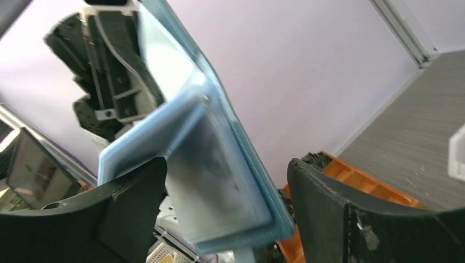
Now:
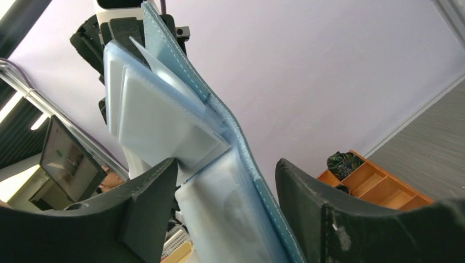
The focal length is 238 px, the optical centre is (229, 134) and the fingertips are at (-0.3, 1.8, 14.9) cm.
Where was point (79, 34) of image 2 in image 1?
[54, 34]
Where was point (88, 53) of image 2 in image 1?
[63, 54]
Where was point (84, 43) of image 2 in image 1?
[59, 43]
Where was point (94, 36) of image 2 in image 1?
[69, 37]
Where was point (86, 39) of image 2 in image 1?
[61, 40]
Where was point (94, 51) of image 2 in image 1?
[69, 51]
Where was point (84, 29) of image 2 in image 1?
[59, 29]
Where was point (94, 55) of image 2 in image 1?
[70, 55]
